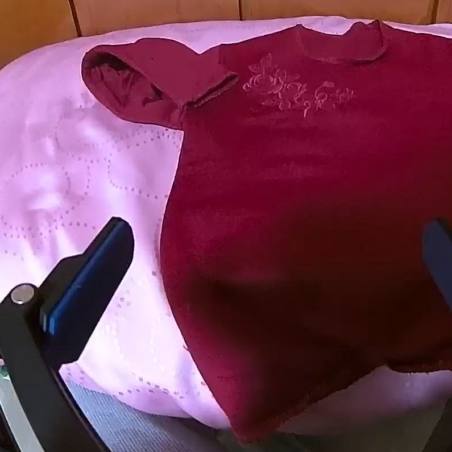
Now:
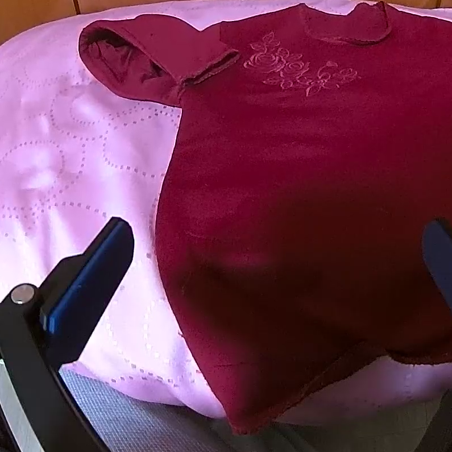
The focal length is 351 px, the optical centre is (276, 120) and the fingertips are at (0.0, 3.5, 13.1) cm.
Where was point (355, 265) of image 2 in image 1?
[353, 280]
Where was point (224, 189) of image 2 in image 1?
[226, 209]
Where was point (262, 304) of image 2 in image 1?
[264, 318]
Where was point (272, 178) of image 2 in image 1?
[271, 198]
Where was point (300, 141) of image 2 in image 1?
[299, 161]
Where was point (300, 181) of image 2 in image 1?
[299, 200]
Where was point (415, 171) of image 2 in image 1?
[411, 187]
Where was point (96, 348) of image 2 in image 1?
[104, 362]
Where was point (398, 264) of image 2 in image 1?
[397, 276]
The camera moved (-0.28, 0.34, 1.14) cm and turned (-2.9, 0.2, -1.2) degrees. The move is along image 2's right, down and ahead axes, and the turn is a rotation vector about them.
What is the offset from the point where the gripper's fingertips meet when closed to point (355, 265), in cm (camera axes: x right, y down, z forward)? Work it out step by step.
Same point in image 1: (353, 280)
Lens distortion: too large to triangulate
Estimated depth ≈ 24.0 cm
Right of the camera ≈ 5.9 cm
Down from the camera ≈ 10.8 cm
Offset = (right, down, depth) - fingertips = (5.9, 10.8, 24.0) - (0.0, 3.5, 13.1) = (5.9, 7.3, 10.9) cm
Would closing now pinch that exact spot? no
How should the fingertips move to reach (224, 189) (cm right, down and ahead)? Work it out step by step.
Same point in image 1: (226, 209)
Lens distortion: small
With the camera's turn undone = (226, 209) rotated by (2.9, -0.2, 1.2) degrees = (224, 189)
Parallax in x = 224 - 224 = 0 px, too small to triangulate
Estimated depth ≈ 29.7 cm
Right of the camera = (x - centre x) · depth / focal length = (224 - 276) · 29.7 / 351 = -4.4 cm
Down from the camera = (y - centre y) · depth / focal length = (189 - 120) · 29.7 / 351 = 5.8 cm
Offset = (right, down, depth) - fingertips = (-4.4, 5.8, 29.7) - (0.0, 3.5, 13.1) = (-4.4, 2.3, 16.6) cm
Would closing now pinch that exact spot? no
